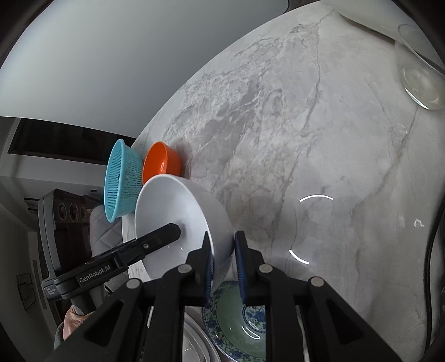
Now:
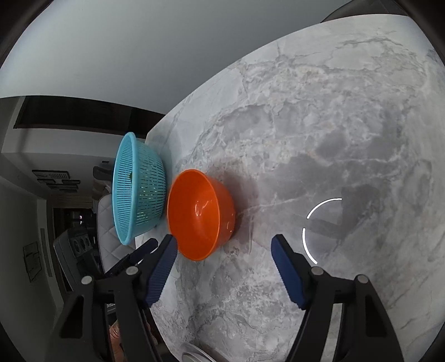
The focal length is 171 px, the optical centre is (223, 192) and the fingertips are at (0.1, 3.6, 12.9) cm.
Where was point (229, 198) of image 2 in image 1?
[177, 157]
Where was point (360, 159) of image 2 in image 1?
[236, 108]
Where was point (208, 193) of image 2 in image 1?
[164, 155]
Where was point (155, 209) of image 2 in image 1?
[135, 191]
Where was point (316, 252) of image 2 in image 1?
[223, 163]
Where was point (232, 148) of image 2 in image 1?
[180, 132]
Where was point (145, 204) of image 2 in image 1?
[128, 188]
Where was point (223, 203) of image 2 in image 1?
[172, 157]
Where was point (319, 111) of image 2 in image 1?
[218, 96]
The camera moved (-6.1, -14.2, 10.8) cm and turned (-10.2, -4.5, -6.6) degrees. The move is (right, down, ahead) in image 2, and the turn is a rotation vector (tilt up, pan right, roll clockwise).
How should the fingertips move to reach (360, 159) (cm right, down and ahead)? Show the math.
Match in image 1: (236, 108)
Lens distortion: too large to triangulate
Depth ≈ 11.1 cm
Right of the camera ≈ 11.9 cm
Down from the camera ≈ -2.8 cm
Offset = (right, down, depth) - fingertips = (11.9, -2.8, 11.1) - (0.1, 3.6, 12.9) = (11.8, -6.4, -1.8) cm
Between the fingers? no
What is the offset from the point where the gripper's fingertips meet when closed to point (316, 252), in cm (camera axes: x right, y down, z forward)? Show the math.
Match in image 1: (223, 163)
Lens distortion: too large to triangulate
Depth ≈ 13.7 cm
Right of the camera ≈ 8.8 cm
Down from the camera ≈ 5.7 cm
Offset = (right, down, depth) - fingertips = (8.8, 5.7, 13.7) - (0.1, 3.6, 12.9) = (8.7, 2.1, 0.8) cm
Between the fingers? no
